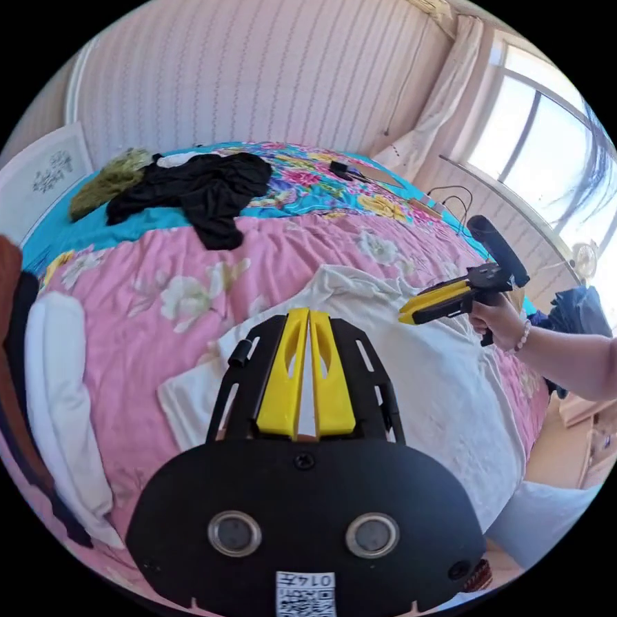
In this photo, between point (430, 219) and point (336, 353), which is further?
point (430, 219)

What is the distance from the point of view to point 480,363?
0.339 meters

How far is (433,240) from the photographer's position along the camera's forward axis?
655 millimetres

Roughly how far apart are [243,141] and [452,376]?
71.77 inches

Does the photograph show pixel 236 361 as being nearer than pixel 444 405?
Yes

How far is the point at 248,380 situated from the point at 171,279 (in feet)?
1.110

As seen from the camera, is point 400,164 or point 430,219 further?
point 400,164

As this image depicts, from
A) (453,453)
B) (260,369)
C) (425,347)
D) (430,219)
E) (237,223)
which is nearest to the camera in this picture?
(260,369)

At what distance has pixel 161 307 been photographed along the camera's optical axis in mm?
276

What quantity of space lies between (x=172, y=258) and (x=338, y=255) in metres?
0.365

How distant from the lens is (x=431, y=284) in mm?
460

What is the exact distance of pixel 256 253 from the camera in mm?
385

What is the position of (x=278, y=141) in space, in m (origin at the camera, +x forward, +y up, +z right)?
(1.227, 1.350, -0.245)

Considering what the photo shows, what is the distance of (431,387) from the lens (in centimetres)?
29.7

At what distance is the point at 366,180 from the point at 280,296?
0.976m

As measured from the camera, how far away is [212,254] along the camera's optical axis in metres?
0.367

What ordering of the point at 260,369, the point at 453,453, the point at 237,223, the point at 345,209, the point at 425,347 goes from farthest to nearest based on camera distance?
the point at 345,209, the point at 237,223, the point at 425,347, the point at 453,453, the point at 260,369

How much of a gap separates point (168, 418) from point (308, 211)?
2.040 ft

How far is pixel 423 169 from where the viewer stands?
1.508 m

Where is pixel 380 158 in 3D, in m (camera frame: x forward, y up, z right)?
(1.412, 1.382, 0.663)

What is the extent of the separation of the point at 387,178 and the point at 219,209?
1.197 meters

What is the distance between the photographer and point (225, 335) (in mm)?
285

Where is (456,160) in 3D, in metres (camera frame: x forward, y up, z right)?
(1.236, 1.466, 1.447)
